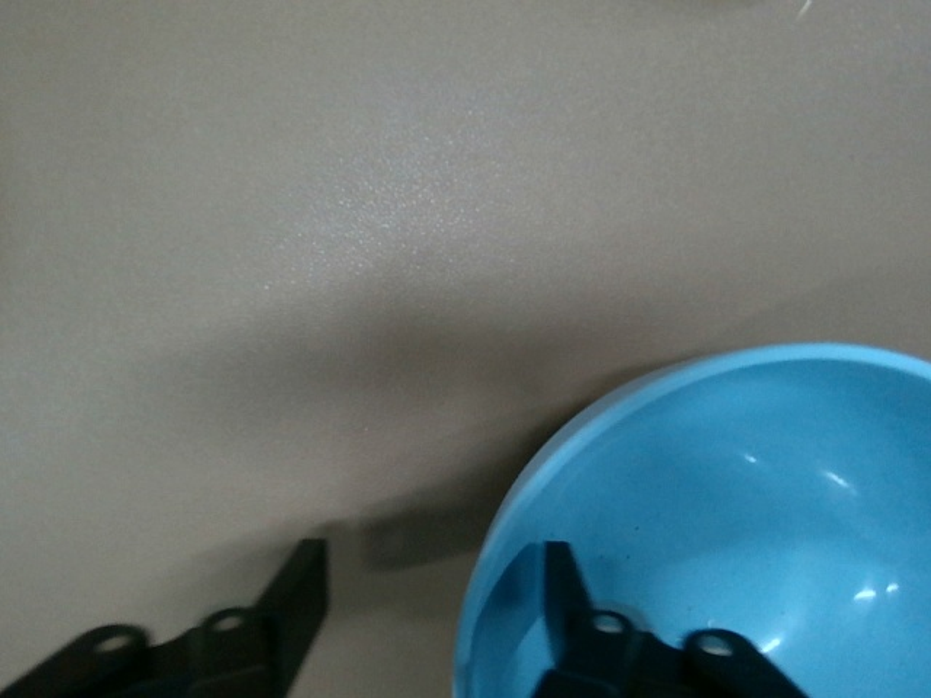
Query: Check the distance from my fingertips to the blue bowl seen at (728, 509). Reply in plain English.
Result: 8.3 centimetres in a straight line.
